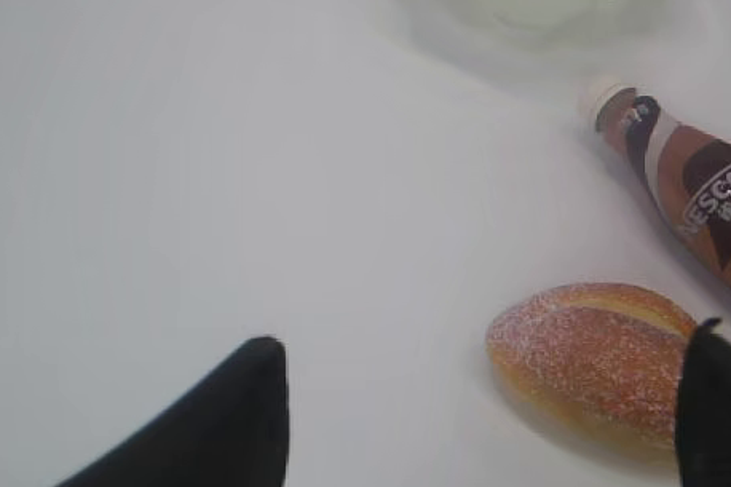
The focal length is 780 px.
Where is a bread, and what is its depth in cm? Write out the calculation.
Pixel: (596, 360)
Endpoints: (573, 433), (597, 283)
Size in the image = sqrt((597 - 573)**2 + (433 - 283)**2) = 152 px
Physical size ~ 6.4 cm
Distance from the camera = focal length * physical size / size in the image = 780 * 6.4 / 152 = 32.8 cm
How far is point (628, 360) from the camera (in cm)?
31.4
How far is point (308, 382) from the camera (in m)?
0.36
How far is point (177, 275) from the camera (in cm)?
39.3
